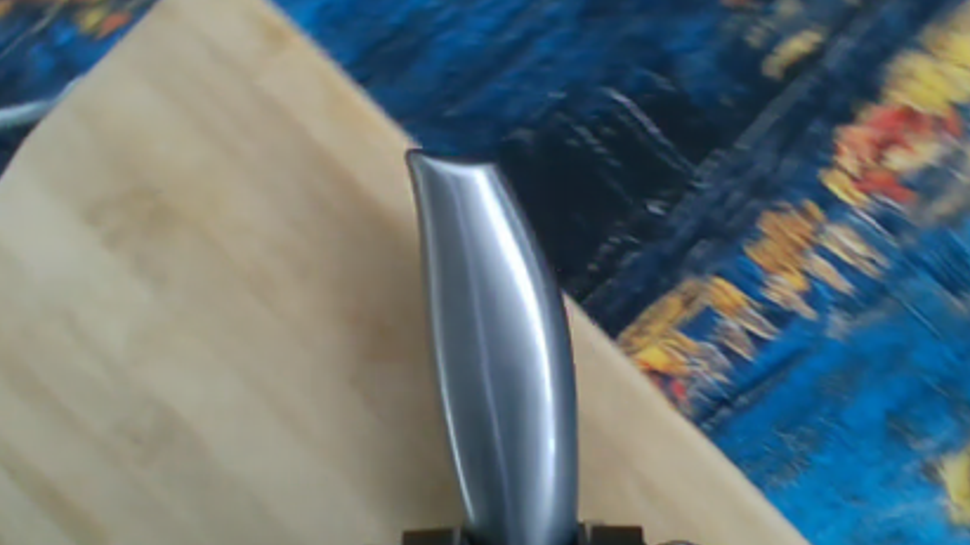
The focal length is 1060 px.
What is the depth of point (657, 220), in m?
0.296
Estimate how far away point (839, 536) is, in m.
0.297
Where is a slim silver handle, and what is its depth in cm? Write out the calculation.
Position in the image: (501, 345)
Edges: (437, 371), (568, 354)
Apparent size = sqrt((568 - 437)^2 + (371 - 354)^2) = 132 px
Real size: about 2.1 cm
Distance from the camera = focal length * real size / apparent size = 1060 * 2.1 / 132 = 16.9 cm
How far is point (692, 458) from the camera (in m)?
0.284
